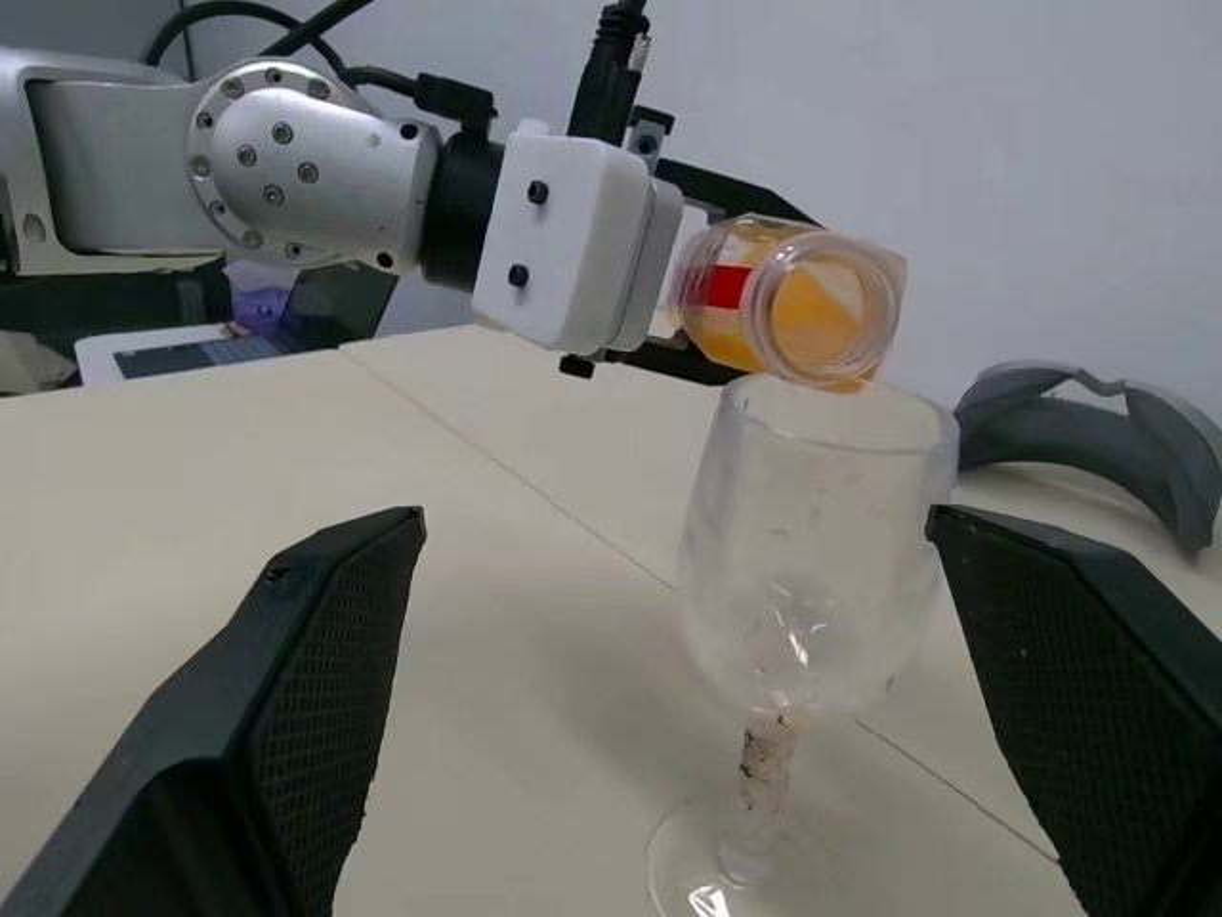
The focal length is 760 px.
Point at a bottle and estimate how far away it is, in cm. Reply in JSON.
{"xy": [774, 304], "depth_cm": 16.8}
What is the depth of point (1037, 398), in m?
0.52
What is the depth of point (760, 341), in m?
0.17
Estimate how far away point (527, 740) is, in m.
0.31
